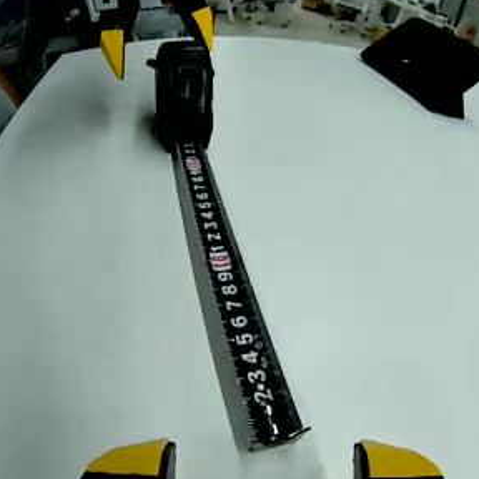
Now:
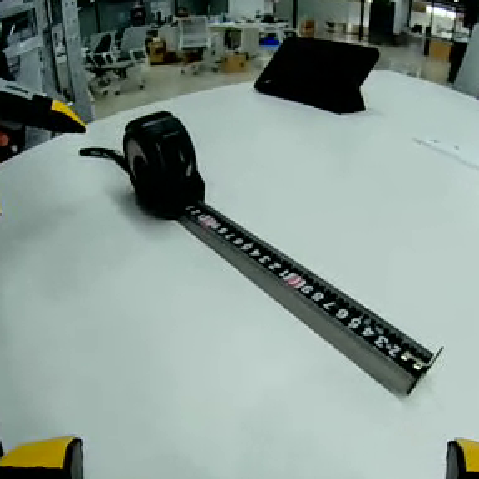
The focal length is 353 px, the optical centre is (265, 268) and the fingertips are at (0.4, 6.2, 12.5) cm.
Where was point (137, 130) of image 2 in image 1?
[167, 52]
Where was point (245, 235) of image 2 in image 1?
[213, 192]
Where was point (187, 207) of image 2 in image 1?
[185, 143]
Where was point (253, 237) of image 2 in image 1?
[218, 197]
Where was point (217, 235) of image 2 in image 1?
[187, 182]
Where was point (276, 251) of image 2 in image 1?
[227, 222]
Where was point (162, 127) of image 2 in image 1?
[197, 56]
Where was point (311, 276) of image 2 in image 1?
[239, 264]
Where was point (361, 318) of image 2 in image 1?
[256, 338]
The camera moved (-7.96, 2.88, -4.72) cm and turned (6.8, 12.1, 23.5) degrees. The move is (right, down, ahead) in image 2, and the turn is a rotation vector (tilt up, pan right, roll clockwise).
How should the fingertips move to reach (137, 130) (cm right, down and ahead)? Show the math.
In image 1: (167, 52)
Lens distortion: too large to triangulate
Depth by eye ≈ 28.1 cm
Right of the camera ≈ -11.4 cm
Down from the camera ≈ -12.3 cm
From the fingertips = (right, down, depth) - fingertips = (-11.4, -12.3, 28.1) - (0.4, 6.2, 12.5) = (-11.8, -18.5, 15.6) cm
Is that point where the fingertips would close? no
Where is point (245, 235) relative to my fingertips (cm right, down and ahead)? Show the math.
In image 1: (213, 192)
Lens distortion: small
Without the rotation = (213, 192) rotated by (-6.8, -12.1, -23.5) degrees = (117, 274)
Parallax in x = 117 - 245 = -128 px
Pixels from centre = 117 - 265 = -148 px
Depth = (focal length · move right - pixels from centre · move ahead) / parallax = (353 · (-7.96) - (-148) · (-4.72)) / (-128) = (-2809.88 - 698.56) / (-128) = -3508.44 / (-128) = 27.4 cm
Right of the camera = (x - centre x) · depth / focal length = (245 - 265) · 27.4 / 353 = -1.6 cm
Down from the camera = (y - centre y) · depth / focal length = (235 - 268) · 27.4 / 353 = -2.6 cm
From the fingertips = (right, down, depth) - fingertips = (-1.6, -2.6, 27.4) - (0.4, 6.2, 12.5) = (-2.0, -8.8, 14.9) cm
Is that point where the fingertips would close? no
